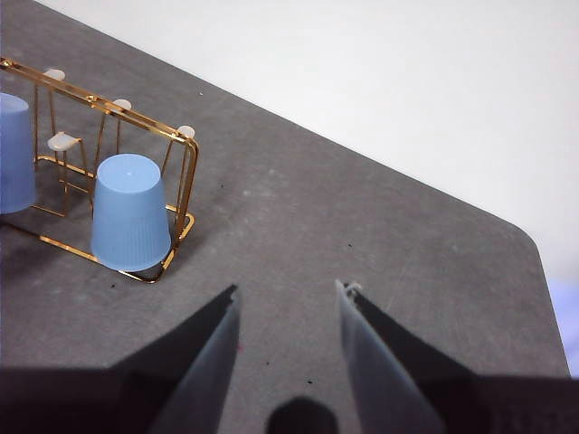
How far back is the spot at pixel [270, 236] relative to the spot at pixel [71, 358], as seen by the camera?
0.207 meters.
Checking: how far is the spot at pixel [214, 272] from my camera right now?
0.522 meters.
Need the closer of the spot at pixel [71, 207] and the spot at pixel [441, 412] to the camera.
The spot at pixel [441, 412].
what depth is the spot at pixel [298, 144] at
0.801 meters.
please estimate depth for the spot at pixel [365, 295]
0.586 meters.
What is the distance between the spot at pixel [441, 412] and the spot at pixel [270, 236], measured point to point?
0.539 meters.
